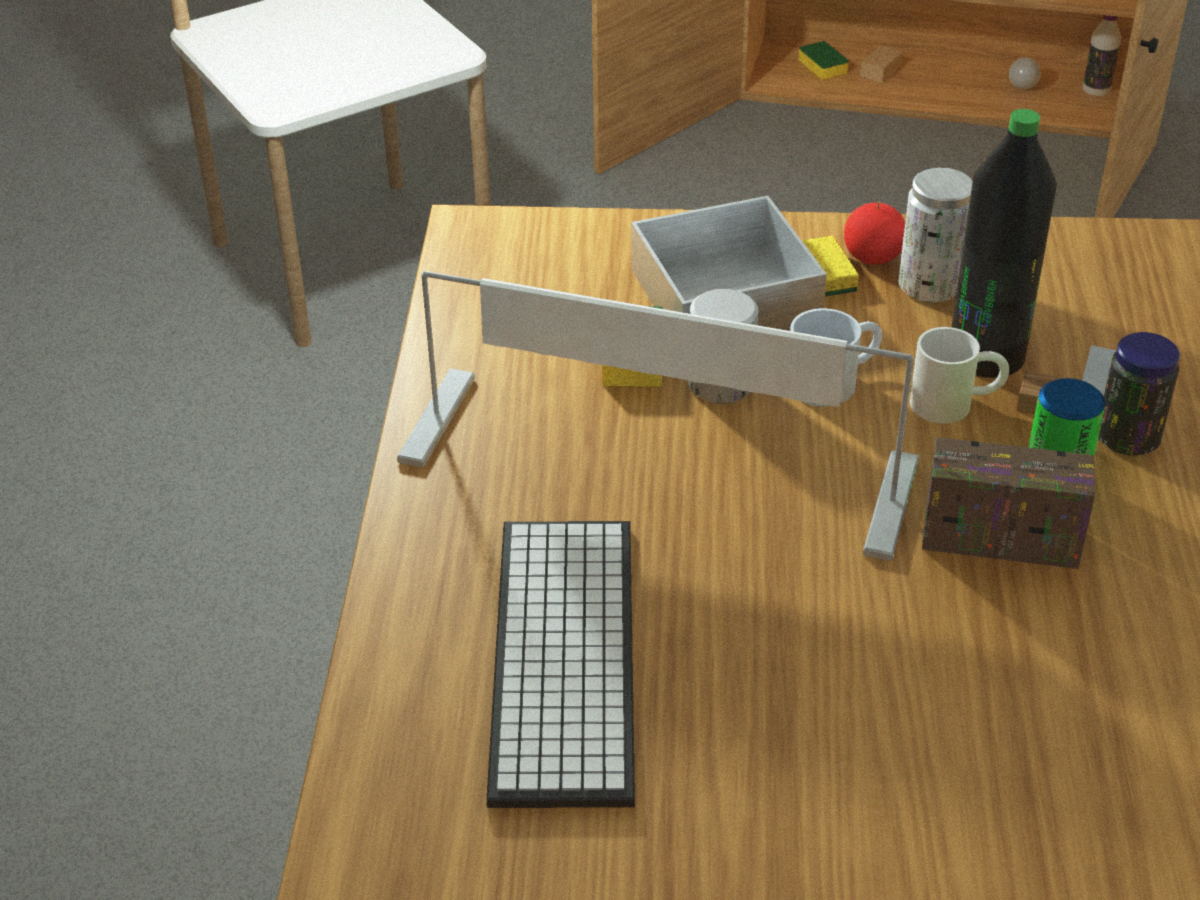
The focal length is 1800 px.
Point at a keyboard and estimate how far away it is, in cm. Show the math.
Location: (563, 668)
Edges: (495, 664), (632, 664)
Size in pixels = 632 - 495 = 137 px
Physical size ≈ 12.9 cm
Distance from the camera = focal length * physical size / size in pixels = 1800 * 12.9 / 137 = 169.5 cm
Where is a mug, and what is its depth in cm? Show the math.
Location: (949, 374)
Edges: (954, 421), (966, 332)
Size in pixels = sqrt((966 - 954)^2 + (421 - 332)^2) = 90 px
Physical size ≈ 9.8 cm
Distance from the camera = focal length * physical size / size in pixels = 1800 * 9.8 / 90 = 196.0 cm
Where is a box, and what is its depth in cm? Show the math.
Location: (1008, 502)
Edges: (928, 492), (1090, 512)
Size in pixels = sqrt((1090 - 928)^2 + (512 - 492)^2) = 163 px
Physical size ≈ 15.6 cm
Distance from the camera = focal length * physical size / size in pixels = 1800 * 15.6 / 163 = 172.3 cm
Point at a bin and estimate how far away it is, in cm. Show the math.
Location: (728, 260)
Edges: (643, 288), (812, 255)
Size in pixels = sqrt((812 - 643)^2 + (288 - 255)^2) = 172 px
Physical size ≈ 20.3 cm
Distance from the camera = focal length * physical size / size in pixels = 1800 * 20.3 / 172 = 212.4 cm
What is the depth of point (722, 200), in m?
3.584
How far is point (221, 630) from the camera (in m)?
2.701
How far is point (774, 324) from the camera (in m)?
2.093
